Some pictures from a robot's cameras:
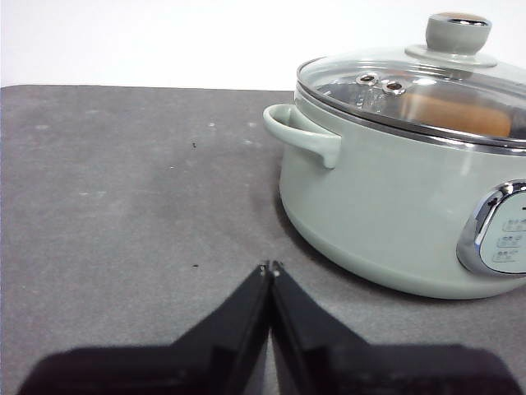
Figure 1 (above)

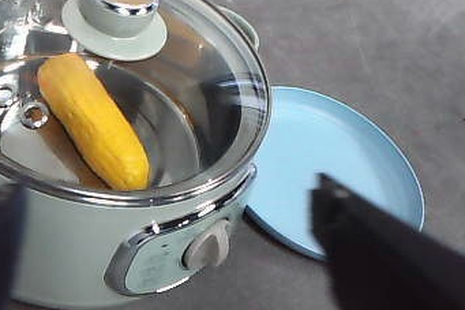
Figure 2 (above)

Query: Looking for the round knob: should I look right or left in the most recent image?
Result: left
